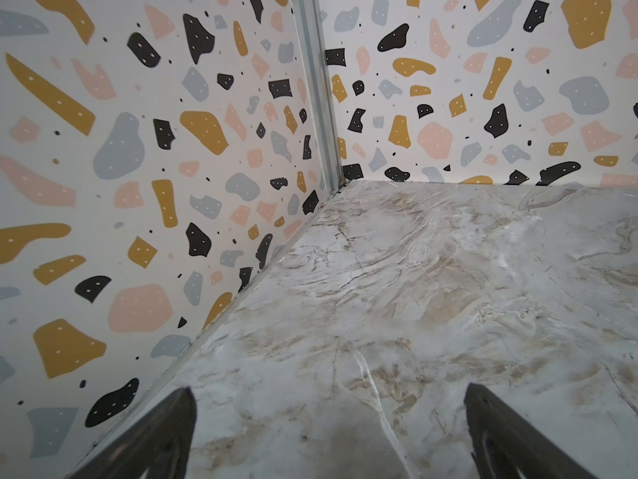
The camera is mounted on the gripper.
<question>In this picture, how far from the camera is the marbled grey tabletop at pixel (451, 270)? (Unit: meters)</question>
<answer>0.285</answer>
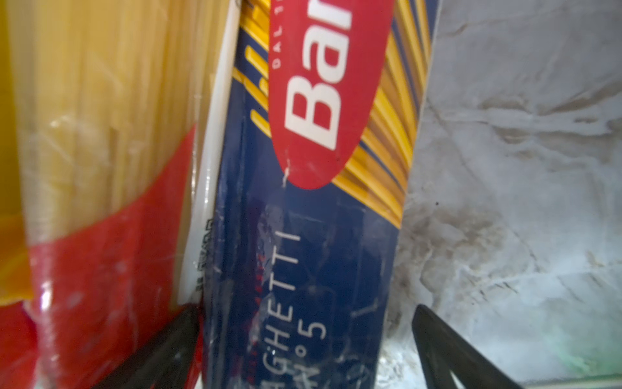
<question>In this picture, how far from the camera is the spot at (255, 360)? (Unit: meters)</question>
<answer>0.078</answer>
